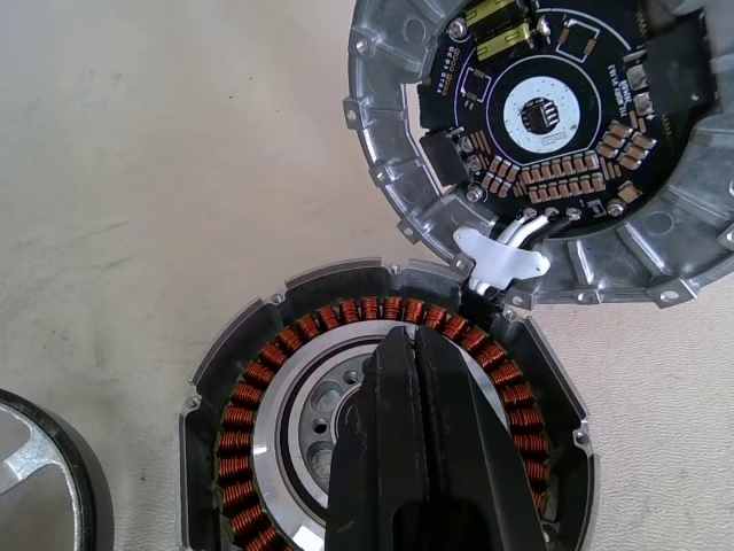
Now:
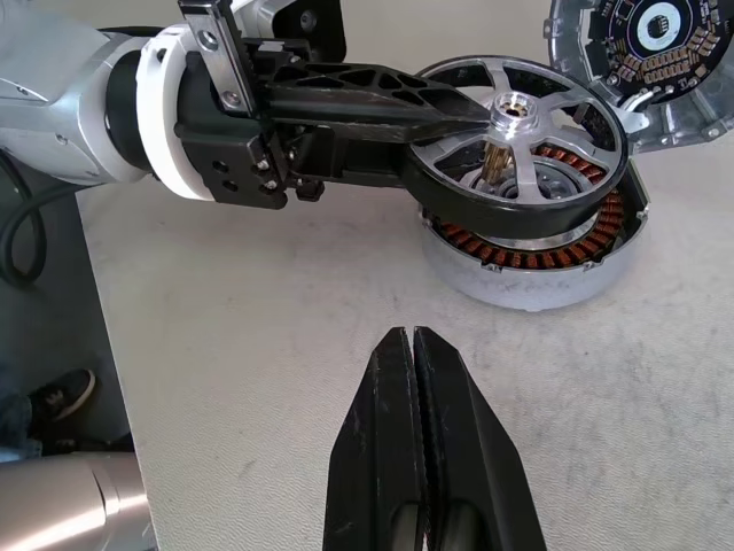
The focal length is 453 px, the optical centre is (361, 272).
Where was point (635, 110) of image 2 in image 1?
[525, 247]
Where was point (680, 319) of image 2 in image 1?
out of view
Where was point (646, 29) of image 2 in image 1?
[519, 118]
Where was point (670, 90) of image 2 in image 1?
[575, 215]
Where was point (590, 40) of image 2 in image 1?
[425, 131]
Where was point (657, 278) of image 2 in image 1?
[607, 498]
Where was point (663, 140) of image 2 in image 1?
[580, 296]
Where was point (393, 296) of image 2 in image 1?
out of view
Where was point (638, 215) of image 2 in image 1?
[576, 437]
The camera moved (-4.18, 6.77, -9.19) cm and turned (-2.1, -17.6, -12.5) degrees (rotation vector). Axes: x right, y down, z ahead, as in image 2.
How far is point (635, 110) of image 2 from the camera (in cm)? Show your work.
Match in image 1: (525, 247)
Lens distortion: small
Without the rotation = (525, 247) rotated by (2.1, 17.6, 12.5) degrees = (712, 284)
Shift in y = 284 - 110 = 174 px
Pixels from centre = 284 - 272 = 12 px
Depth = (focal length * move down - pixels from centre * move ahead) / shift = (453 * 6.77 - 12 * (-9.19)) / 174 = (3066.81 - (-110.28)) / 174 = 3177.09 / 174 = 18.3 cm
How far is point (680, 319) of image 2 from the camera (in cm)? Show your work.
Match in image 1: out of view, so can't triangulate
Depth by eye ≈ 17.3 cm
